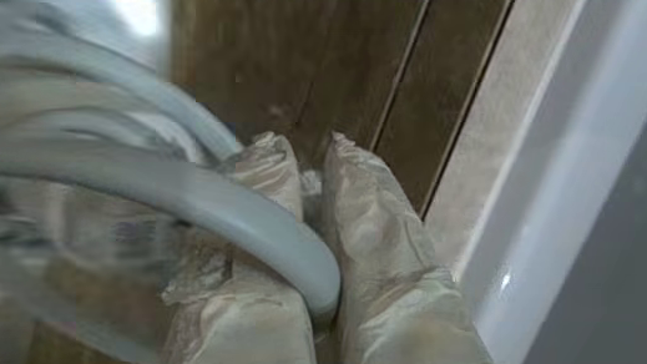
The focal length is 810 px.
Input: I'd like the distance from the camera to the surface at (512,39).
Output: 43.4 centimetres
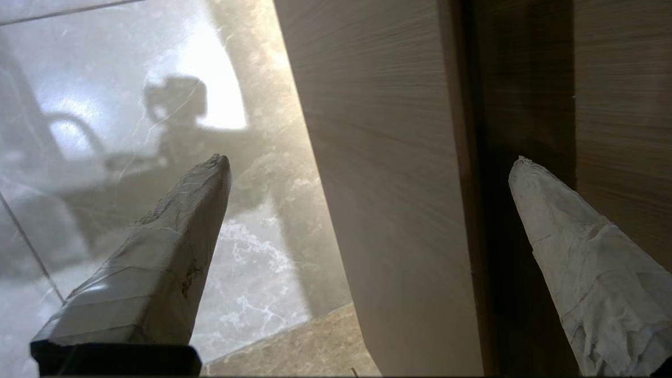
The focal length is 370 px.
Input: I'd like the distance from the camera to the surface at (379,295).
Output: 32.5 centimetres
